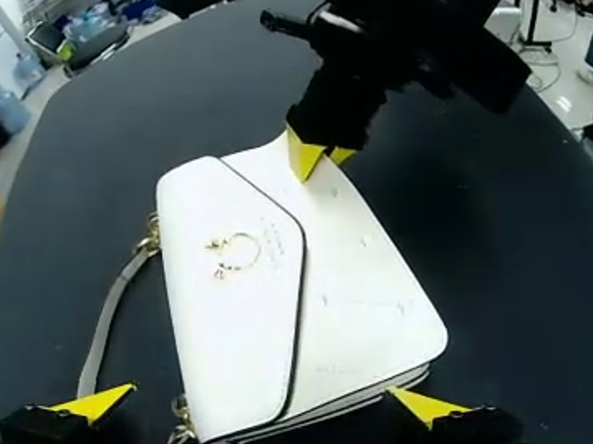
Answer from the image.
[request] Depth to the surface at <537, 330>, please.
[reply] 18.0 centimetres
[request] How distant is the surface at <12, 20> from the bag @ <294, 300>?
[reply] 516.9 centimetres
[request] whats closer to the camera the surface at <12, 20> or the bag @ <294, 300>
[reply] The bag @ <294, 300>
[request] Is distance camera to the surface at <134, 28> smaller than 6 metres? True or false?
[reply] True
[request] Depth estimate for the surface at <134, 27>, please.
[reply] 310.0 centimetres
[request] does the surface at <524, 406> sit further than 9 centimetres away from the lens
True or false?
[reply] True
